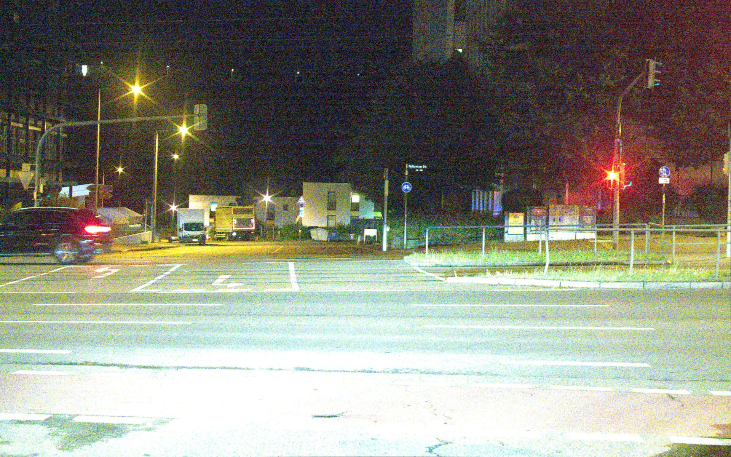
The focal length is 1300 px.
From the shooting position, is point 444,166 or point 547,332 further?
point 444,166

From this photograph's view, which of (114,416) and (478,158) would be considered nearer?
(114,416)

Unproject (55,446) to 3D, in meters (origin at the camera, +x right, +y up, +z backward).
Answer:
(-2.00, -1.44, -8.50)

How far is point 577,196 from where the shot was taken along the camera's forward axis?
6321 centimetres

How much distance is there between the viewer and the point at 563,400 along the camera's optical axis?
36.1ft

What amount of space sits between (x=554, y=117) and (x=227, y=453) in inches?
1719

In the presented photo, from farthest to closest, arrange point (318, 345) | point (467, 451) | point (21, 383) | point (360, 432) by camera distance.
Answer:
point (318, 345) → point (21, 383) → point (360, 432) → point (467, 451)

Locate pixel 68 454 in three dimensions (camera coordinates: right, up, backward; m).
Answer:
(-1.85, -1.44, -8.19)

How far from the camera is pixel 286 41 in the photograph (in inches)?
1226

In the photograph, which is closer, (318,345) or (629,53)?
(318,345)

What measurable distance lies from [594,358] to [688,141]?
42.5m

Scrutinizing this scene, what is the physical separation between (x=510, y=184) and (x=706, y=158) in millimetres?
9654

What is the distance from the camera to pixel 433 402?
421 inches

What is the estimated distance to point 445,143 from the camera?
58113 mm

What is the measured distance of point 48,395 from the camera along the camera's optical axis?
10.6 metres

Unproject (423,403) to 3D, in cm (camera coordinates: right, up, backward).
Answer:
(50, -146, -1069)

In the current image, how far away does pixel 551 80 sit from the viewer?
2051 inches

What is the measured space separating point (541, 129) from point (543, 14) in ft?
18.4

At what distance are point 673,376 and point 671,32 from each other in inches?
1709

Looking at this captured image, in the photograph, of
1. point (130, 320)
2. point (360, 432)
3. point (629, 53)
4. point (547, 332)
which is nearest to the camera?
point (360, 432)

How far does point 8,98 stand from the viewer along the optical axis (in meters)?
64.5

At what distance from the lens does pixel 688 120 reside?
53327mm

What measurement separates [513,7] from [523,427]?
55.3 metres
